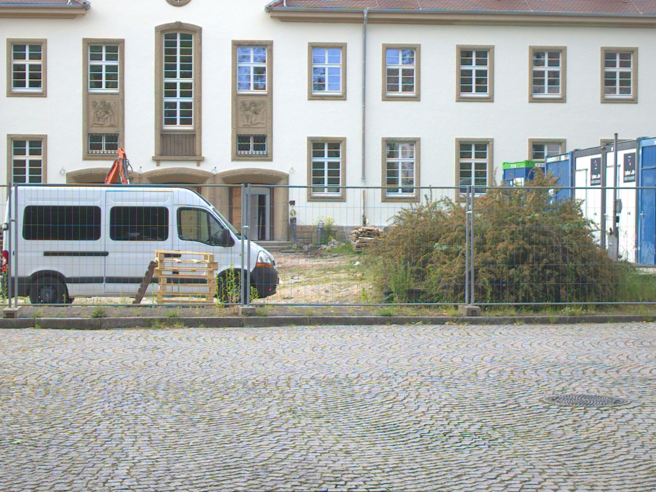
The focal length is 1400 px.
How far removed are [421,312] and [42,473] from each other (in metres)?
13.6

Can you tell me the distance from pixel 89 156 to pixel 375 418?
45486 mm

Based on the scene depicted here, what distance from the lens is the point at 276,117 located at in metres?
55.5

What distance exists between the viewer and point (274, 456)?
894 cm

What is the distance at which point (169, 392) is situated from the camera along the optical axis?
12055 mm

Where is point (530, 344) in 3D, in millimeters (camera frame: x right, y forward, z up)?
(2378, 16493, -1142)

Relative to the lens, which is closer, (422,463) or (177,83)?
(422,463)

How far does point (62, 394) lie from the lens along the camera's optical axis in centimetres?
1183

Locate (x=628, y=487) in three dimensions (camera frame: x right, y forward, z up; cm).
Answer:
(171, 800, -137)

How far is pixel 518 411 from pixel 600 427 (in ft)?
2.92

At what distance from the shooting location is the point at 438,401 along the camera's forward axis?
11.6 metres

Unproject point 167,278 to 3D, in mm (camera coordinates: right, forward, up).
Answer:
(-3054, 26784, -610)

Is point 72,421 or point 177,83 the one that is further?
point 177,83

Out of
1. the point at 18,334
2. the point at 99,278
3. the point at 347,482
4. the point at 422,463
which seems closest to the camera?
the point at 347,482

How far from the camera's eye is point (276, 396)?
11919 mm

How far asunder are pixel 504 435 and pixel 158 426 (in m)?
2.47

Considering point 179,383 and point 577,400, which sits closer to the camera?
point 577,400

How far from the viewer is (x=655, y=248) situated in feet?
97.8

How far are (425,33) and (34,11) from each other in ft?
50.3

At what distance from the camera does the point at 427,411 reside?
36.5ft

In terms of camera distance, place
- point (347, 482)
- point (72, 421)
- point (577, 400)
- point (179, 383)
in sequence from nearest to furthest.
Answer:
point (347, 482), point (72, 421), point (577, 400), point (179, 383)

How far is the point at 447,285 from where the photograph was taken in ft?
74.9

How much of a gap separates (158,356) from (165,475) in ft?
22.2
